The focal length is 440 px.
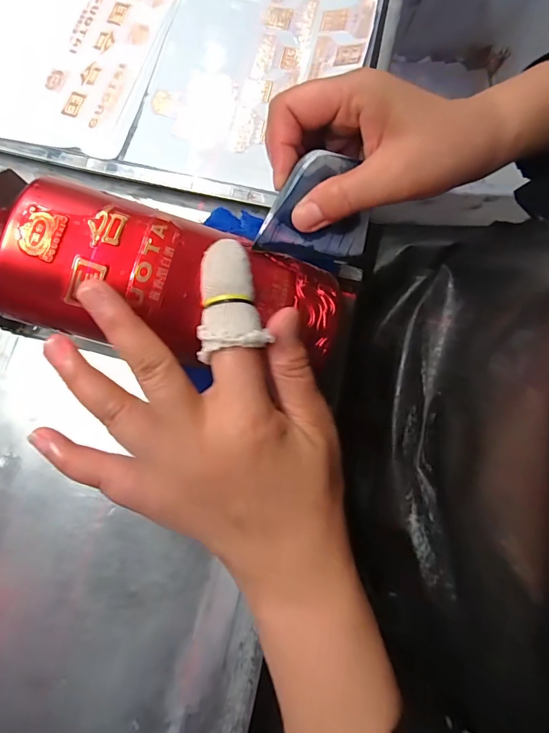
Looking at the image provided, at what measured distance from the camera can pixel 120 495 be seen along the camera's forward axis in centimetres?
22.0

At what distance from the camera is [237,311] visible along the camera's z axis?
0.202 metres

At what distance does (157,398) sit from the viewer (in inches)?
7.90

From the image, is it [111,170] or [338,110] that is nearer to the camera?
[338,110]

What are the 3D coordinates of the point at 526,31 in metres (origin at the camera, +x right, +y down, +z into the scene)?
(0.595, -0.809, 0.996)

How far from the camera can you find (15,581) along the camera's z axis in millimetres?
318

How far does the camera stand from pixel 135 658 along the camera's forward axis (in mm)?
327

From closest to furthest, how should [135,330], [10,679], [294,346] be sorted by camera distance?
[135,330] → [294,346] → [10,679]

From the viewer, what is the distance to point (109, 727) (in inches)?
12.68

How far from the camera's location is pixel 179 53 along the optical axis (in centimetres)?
33.9

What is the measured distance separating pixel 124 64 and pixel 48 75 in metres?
0.070

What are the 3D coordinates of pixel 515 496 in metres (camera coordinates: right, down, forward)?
(0.116, 0.057, 0.264)

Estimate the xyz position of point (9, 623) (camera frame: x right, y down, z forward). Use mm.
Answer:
(-178, 160, 314)

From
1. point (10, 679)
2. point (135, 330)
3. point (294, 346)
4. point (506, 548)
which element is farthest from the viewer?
point (10, 679)

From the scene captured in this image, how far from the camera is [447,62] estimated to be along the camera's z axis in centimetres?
105.7

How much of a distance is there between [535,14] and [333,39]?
3.211 ft

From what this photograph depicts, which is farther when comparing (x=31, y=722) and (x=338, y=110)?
(x=31, y=722)

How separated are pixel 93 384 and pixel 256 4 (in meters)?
0.375

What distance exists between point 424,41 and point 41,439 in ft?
4.235

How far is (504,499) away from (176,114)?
0.352m

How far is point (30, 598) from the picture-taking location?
31.7 cm

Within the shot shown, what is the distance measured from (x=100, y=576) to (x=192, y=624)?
0.067 metres
